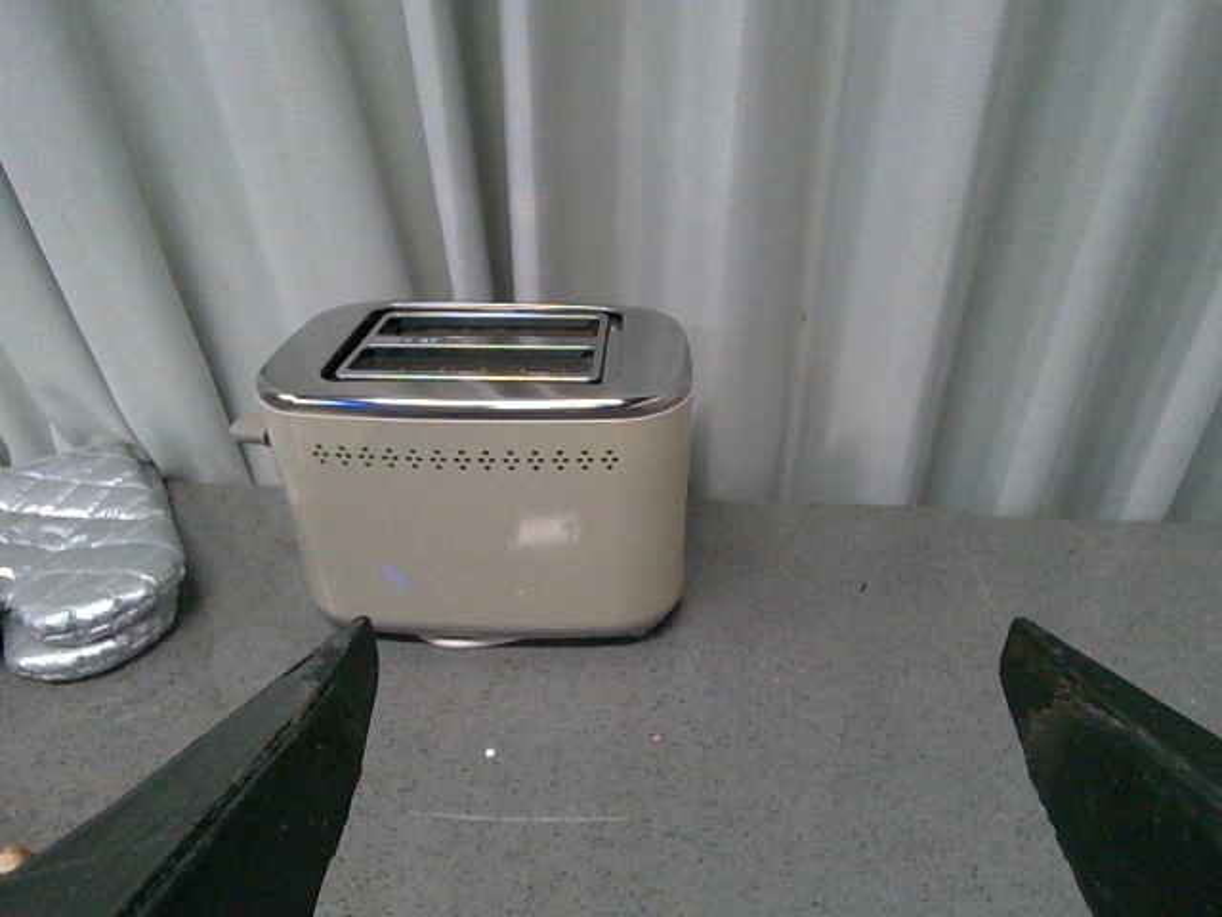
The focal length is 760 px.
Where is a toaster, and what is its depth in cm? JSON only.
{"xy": [482, 457], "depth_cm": 41.3}
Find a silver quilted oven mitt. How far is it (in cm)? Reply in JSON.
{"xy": [90, 545], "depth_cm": 53.3}
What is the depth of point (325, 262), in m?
0.558
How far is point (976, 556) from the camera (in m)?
0.583
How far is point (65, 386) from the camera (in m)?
0.637
